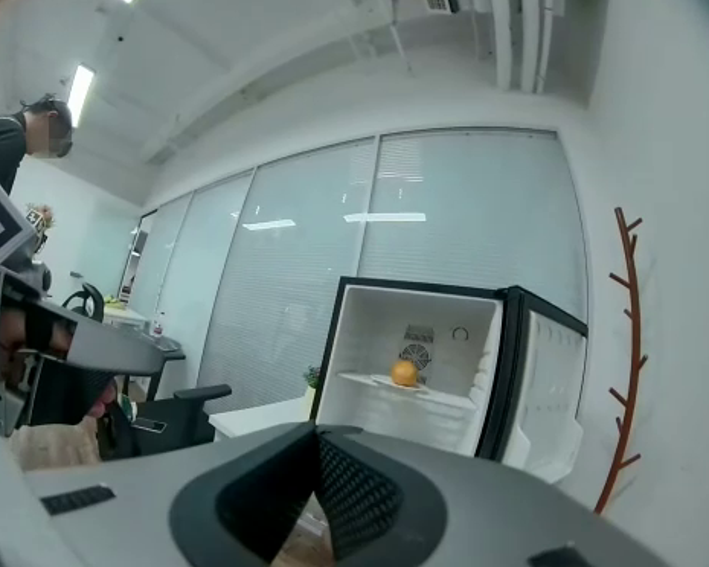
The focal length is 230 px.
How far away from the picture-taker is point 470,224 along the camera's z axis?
103.4cm

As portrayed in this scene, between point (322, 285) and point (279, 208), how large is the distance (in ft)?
2.39

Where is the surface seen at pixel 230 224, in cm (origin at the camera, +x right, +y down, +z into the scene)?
(-100.8, -51.4, 172.4)

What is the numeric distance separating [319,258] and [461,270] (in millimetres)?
724

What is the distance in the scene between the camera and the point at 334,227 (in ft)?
4.28

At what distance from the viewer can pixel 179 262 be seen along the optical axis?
6.366 ft

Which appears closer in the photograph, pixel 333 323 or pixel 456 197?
pixel 333 323

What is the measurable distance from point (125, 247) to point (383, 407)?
15.930 ft

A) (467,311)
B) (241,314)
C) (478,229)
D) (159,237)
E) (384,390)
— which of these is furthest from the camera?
(159,237)

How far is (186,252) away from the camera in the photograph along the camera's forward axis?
192.1 cm

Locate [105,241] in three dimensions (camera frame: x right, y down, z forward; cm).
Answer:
(-420.0, -88.5, 258.1)

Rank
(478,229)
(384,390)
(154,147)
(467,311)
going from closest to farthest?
(467,311)
(384,390)
(478,229)
(154,147)

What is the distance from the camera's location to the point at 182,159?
9.486 feet

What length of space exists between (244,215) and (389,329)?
1.53 meters

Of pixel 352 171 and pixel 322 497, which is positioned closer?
pixel 322 497

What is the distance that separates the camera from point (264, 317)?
1.29m

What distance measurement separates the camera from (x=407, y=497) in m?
0.05

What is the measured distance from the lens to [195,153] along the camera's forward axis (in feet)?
8.72

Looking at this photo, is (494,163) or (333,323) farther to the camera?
(494,163)

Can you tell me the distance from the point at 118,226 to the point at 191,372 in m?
3.66

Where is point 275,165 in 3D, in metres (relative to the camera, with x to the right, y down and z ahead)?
(-0.618, -0.990, 1.729)

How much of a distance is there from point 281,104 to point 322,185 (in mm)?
1468

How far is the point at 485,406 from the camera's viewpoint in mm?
411
